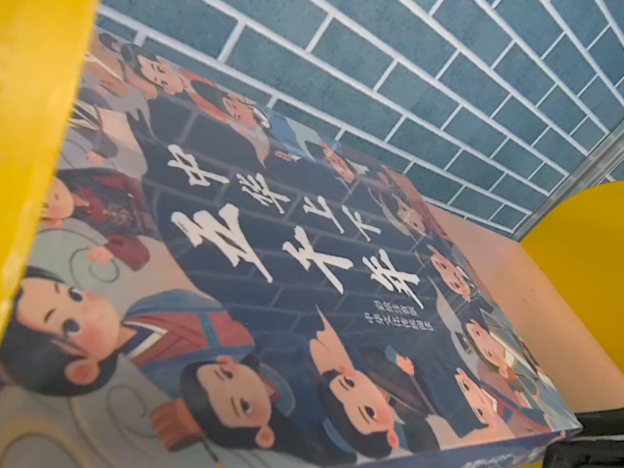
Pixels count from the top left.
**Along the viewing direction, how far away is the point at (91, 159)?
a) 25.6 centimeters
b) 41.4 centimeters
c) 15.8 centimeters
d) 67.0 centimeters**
c

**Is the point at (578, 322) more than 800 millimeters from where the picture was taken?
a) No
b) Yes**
a

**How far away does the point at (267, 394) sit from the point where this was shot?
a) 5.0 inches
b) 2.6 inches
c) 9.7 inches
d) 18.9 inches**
a

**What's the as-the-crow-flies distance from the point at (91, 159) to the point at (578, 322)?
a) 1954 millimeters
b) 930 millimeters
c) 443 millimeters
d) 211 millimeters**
c

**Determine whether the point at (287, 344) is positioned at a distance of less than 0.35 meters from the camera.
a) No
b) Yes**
b

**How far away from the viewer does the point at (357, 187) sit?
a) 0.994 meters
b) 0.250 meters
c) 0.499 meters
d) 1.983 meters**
b

